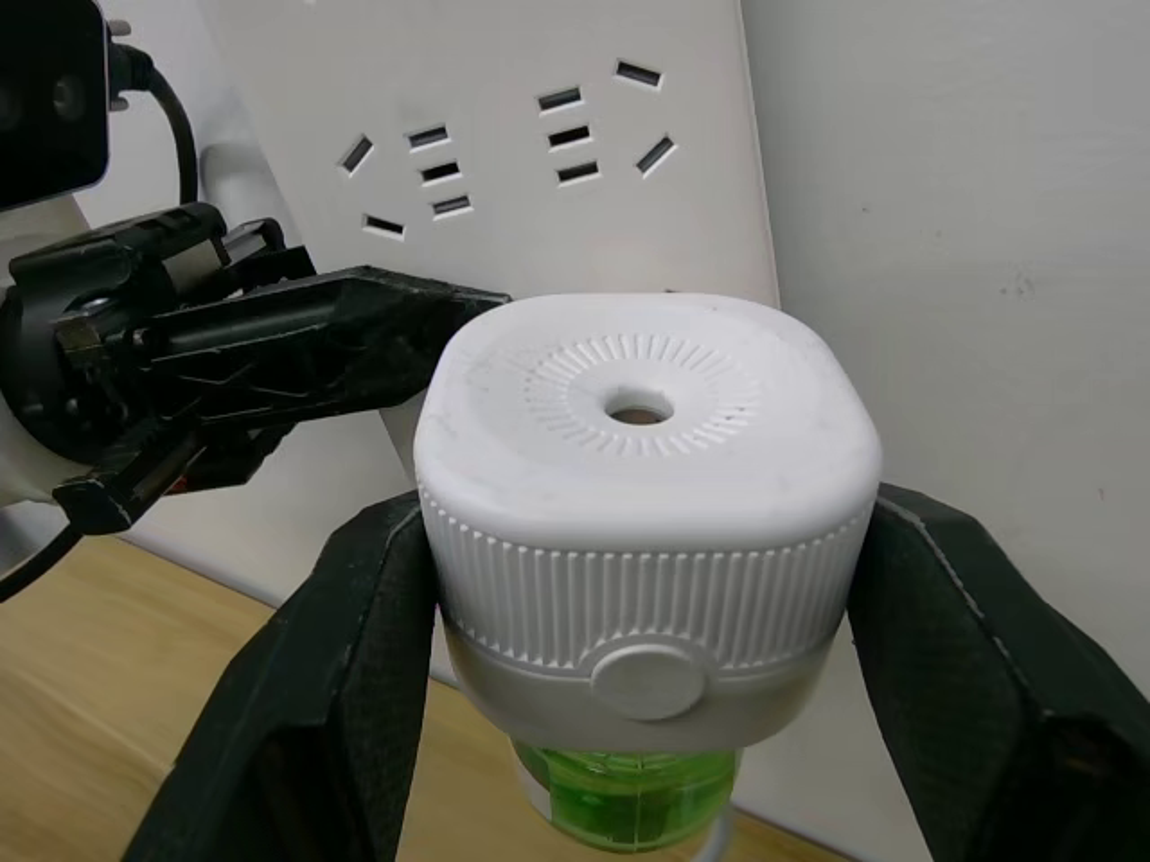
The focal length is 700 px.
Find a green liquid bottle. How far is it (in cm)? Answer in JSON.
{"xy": [620, 803], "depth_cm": 10.7}
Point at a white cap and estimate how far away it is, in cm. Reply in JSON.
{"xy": [644, 579], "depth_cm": 7.4}
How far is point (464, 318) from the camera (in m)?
0.140
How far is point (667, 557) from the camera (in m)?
0.073
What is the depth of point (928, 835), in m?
0.073
